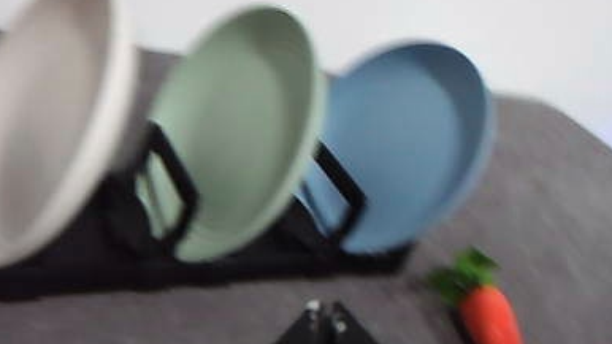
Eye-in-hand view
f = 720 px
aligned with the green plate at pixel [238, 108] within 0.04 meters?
no
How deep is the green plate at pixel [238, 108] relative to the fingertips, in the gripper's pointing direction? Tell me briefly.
0.430 meters more.
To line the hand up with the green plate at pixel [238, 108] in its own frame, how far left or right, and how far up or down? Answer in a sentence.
The gripper should go 0.068 meters left and 0.071 meters down.
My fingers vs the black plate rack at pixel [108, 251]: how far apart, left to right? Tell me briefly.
Around 0.156 meters left.
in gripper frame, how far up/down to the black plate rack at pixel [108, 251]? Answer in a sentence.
Move the gripper 0.157 meters down.
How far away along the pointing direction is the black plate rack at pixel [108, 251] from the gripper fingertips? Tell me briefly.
The black plate rack at pixel [108, 251]: 0.354 meters.
